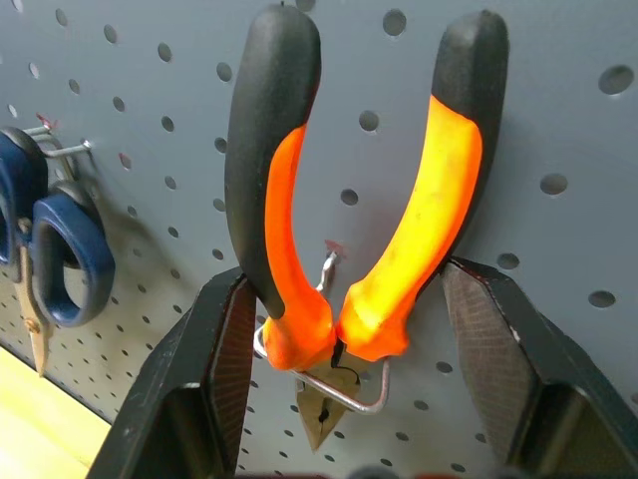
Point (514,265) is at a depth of 0.111 meters.
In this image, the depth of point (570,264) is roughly 0.105 meters.
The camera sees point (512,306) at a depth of 0.073 meters.
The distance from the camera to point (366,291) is 0.096 meters.
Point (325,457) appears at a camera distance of 0.205 meters.
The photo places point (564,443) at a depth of 0.063 meters.
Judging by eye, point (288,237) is 0.077 meters from the camera.
